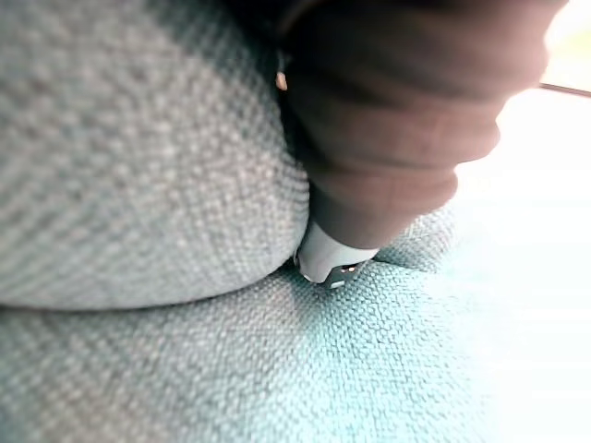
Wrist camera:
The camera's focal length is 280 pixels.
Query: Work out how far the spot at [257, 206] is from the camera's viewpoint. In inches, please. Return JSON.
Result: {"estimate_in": 2.7}
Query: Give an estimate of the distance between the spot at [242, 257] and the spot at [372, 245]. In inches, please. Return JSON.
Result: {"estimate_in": 1.4}
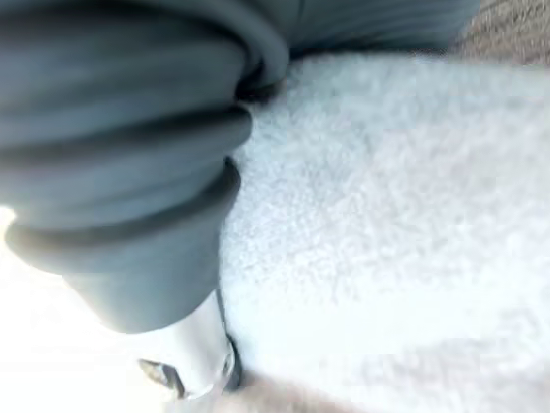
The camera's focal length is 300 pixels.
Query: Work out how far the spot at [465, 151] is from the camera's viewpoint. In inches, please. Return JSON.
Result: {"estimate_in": 3.1}
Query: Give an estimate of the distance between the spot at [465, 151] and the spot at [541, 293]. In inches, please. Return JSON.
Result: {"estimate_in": 1.6}
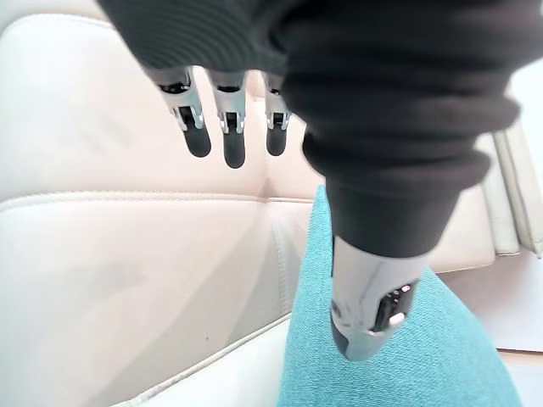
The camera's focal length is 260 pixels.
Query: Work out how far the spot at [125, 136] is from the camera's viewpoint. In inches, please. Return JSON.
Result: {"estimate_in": 10.2}
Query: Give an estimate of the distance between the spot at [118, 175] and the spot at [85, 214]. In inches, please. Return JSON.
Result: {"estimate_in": 1.8}
